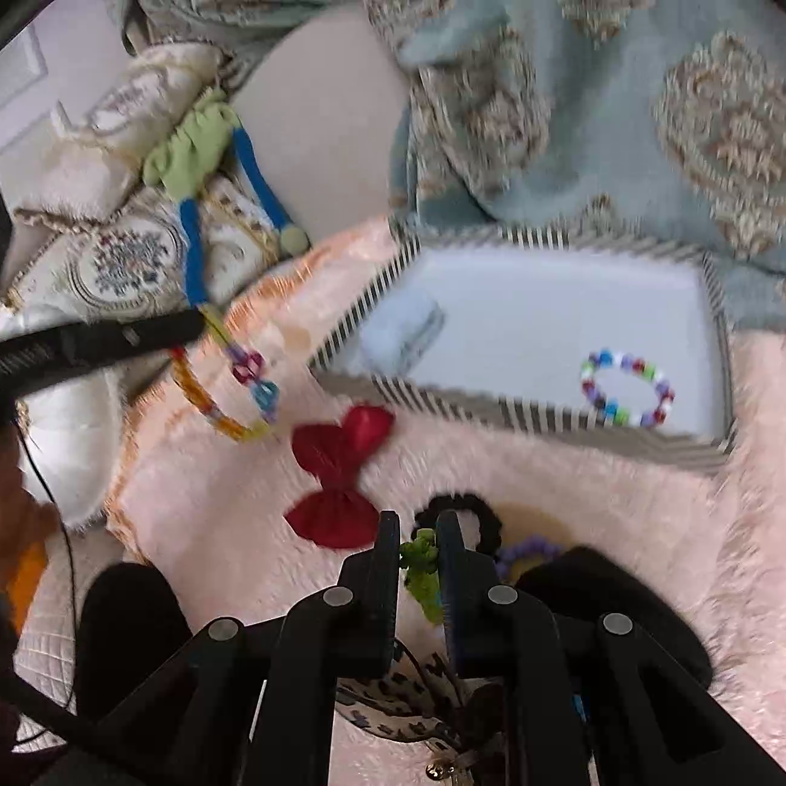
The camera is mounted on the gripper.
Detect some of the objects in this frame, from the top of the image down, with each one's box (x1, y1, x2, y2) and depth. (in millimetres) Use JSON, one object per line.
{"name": "striped white box", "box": [310, 222, 736, 474], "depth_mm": 167}
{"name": "colorful beaded bracelet", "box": [580, 349, 675, 427], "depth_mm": 221}
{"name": "red bow", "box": [285, 405, 395, 549], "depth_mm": 231}
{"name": "black hair scrunchie", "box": [411, 493, 502, 559], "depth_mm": 202}
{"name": "purple beaded bracelet", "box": [495, 535, 564, 582], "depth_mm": 191}

